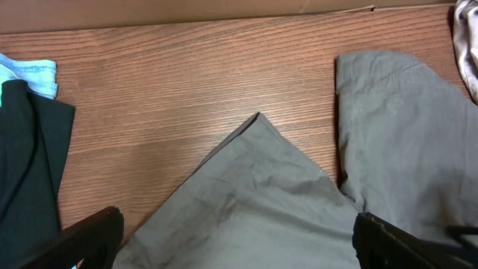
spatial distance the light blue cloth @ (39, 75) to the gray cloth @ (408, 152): 52.3 cm
